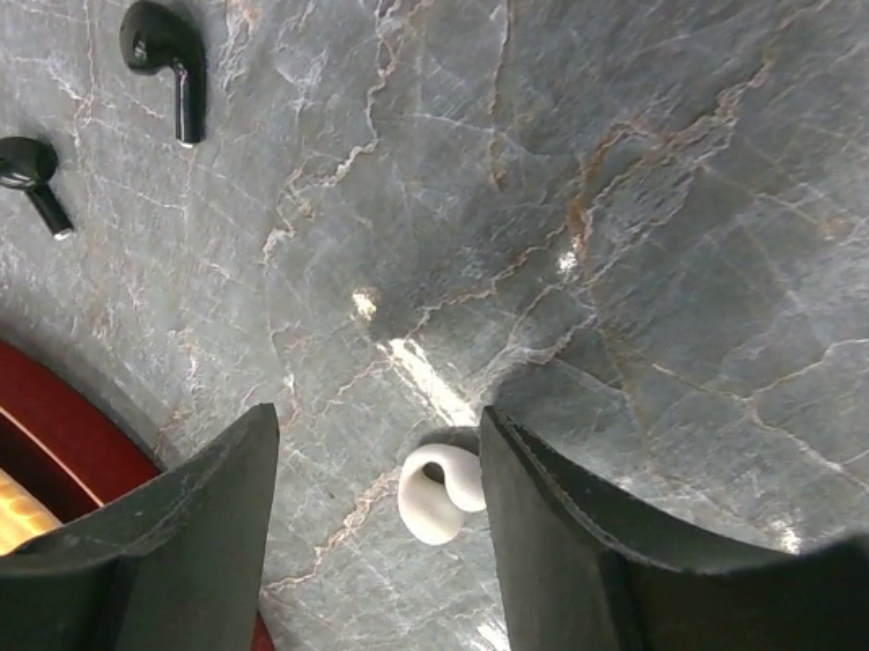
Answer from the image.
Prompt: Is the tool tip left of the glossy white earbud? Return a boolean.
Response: True

